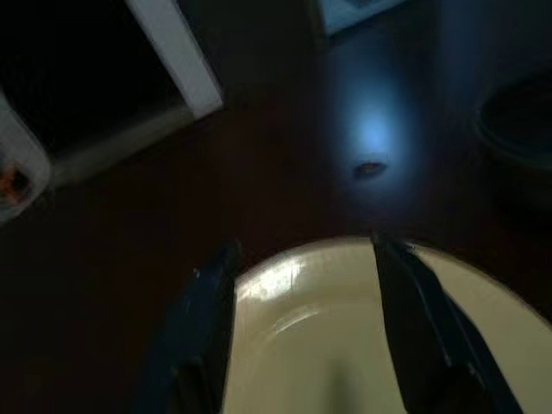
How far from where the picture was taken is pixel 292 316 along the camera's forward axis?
193 millimetres

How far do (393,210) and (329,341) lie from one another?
9.7cm

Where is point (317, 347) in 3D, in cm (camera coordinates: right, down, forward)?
(2.0, 7.2, 18.0)

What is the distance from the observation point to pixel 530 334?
144mm

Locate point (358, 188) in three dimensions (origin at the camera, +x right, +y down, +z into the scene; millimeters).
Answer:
(58, -13, 257)

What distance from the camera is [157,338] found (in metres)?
0.07

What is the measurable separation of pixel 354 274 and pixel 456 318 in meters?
0.12

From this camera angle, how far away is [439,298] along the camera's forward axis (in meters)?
0.07

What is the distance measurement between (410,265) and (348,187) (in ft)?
0.59

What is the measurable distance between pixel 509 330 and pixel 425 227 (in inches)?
2.98

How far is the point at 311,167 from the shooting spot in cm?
29.2

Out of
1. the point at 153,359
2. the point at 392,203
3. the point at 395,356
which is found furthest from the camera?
the point at 392,203

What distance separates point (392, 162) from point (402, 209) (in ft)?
0.16

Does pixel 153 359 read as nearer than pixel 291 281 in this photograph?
Yes

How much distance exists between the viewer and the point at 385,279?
0.321 ft

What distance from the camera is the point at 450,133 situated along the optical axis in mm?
261

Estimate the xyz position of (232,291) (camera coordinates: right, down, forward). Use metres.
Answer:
(-0.012, 0.022, 0.092)

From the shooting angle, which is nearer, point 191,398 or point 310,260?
point 191,398

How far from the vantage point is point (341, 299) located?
18.9 cm

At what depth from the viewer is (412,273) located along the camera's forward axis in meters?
0.08

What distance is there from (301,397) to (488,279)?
103 millimetres

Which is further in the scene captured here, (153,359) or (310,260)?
(310,260)

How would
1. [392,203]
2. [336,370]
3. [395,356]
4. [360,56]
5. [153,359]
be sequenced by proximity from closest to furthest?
[153,359], [395,356], [336,370], [392,203], [360,56]
